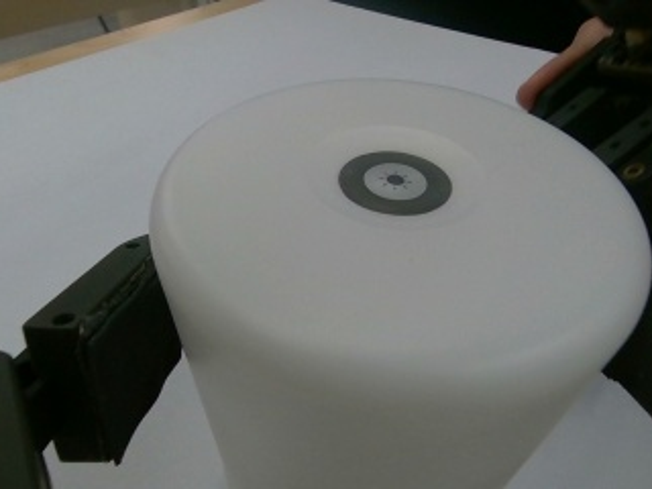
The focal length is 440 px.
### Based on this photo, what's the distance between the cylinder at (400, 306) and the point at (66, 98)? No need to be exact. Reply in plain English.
I'd say 388mm.

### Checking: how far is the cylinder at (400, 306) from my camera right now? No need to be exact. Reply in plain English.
Close to 53mm.

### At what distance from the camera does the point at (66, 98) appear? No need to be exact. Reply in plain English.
That's 352mm.

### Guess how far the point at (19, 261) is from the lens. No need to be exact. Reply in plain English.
That's 225mm.

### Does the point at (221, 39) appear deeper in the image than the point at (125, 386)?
yes

